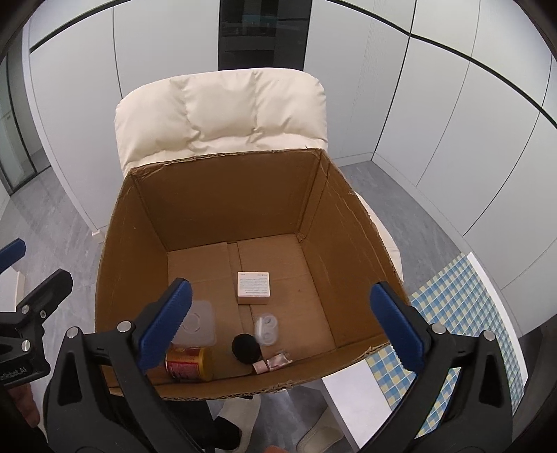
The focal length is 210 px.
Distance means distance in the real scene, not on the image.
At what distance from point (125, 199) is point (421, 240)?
1.308 meters

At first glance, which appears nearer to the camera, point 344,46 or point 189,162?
point 189,162

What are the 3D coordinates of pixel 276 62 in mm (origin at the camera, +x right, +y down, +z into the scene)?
(-11, -637, 702)

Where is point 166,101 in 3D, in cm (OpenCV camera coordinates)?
(-24.7, -25.7, 36.8)

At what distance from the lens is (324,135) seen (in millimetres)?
488

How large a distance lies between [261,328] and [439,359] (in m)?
0.314

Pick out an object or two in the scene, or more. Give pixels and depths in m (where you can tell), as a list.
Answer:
- clear case (266, 329)
- box (223, 216): 0.368 m

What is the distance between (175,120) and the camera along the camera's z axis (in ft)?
1.299

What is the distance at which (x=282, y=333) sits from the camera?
1.087 ft

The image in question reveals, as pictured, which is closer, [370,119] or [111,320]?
[111,320]

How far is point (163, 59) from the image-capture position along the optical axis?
495 mm

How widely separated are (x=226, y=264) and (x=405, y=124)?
1.370m

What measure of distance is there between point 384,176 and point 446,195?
49.3 centimetres

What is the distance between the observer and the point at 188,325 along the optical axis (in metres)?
0.296

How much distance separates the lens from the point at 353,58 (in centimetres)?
80.1

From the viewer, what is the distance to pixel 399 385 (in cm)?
23.4

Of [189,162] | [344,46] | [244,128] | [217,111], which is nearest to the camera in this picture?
[189,162]

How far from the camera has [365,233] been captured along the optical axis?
0.247 m
